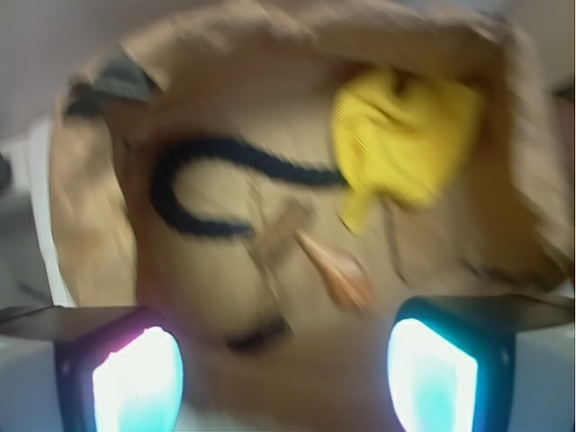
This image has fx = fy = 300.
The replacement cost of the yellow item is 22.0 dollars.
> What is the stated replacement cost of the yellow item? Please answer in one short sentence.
The stated replacement cost is 22.0 dollars.
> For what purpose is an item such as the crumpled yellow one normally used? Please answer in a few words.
Wiping and cleaning surfaces
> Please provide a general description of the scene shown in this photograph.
The blurred view looks down into a brown container that appears to be made of paper or cardboard. Inside are a crumpled yellow cloth, a curved dark cord-like object, a pointed orange-brown object resembling a shell, and a few small brown or dark pieces. Two gripper fingers with brightly glowing surfaces are visible at the lower edge.
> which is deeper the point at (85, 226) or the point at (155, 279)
point at (155, 279)
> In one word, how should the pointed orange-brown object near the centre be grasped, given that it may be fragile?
Gently
